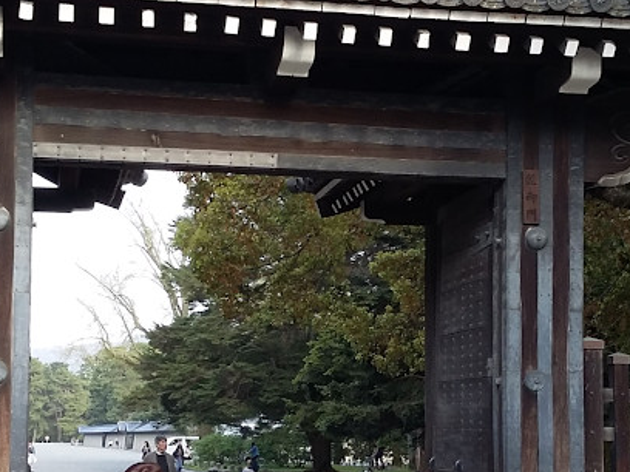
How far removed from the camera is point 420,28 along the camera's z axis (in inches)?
302

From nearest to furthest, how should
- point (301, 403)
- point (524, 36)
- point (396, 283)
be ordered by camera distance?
point (524, 36), point (396, 283), point (301, 403)

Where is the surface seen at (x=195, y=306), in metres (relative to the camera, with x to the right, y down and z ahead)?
(-5.15, 3.02, 46.68)

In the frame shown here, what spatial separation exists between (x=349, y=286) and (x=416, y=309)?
49.8 ft

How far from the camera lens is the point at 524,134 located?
8.78 metres

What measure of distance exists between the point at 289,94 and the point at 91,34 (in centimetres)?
160

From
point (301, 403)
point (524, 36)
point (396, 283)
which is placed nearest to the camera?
point (524, 36)

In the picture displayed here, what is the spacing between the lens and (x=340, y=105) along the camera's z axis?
853cm

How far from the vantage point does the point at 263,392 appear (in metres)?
42.3

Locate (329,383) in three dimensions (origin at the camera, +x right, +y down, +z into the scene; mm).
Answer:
(511, 5116, 37651)

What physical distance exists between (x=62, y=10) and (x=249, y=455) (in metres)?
38.4

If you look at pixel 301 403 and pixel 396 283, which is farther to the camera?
pixel 301 403

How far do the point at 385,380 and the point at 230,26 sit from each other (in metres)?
29.9

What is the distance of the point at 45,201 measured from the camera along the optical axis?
37.5ft

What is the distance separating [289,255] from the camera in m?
20.0

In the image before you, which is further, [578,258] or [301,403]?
[301,403]

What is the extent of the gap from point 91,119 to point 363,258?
30.8 metres

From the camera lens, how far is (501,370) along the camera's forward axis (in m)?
8.58

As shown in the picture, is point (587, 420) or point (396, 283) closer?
point (587, 420)

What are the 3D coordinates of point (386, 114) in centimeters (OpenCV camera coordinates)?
(55, -93, 862)

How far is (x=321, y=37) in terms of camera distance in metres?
7.68

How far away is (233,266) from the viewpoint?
1966 centimetres

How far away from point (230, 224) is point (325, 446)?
23.7 m
